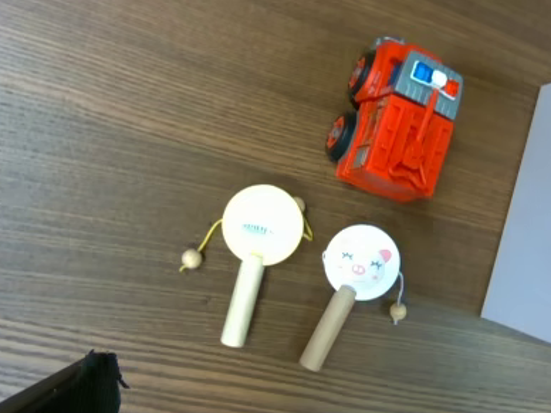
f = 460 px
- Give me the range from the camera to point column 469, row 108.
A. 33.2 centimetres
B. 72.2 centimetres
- A. 33.2 centimetres
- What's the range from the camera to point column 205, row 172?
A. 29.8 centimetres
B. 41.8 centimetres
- A. 29.8 centimetres
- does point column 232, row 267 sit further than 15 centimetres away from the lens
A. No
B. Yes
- B. Yes
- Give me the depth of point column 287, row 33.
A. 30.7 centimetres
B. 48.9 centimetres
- A. 30.7 centimetres
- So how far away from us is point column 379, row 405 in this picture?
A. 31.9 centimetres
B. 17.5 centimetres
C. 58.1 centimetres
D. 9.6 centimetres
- A. 31.9 centimetres
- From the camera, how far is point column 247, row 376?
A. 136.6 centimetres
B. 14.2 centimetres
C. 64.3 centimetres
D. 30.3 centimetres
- D. 30.3 centimetres
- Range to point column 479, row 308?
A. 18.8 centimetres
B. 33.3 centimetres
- B. 33.3 centimetres
